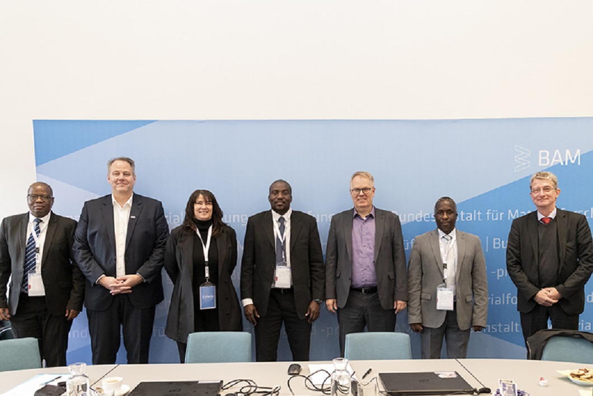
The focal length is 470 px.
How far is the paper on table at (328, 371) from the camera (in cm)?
246.9
